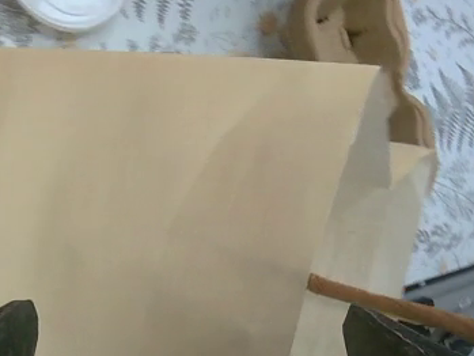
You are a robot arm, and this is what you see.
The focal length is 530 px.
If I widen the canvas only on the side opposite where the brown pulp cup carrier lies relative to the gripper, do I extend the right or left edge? left
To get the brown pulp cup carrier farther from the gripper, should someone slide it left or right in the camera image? right
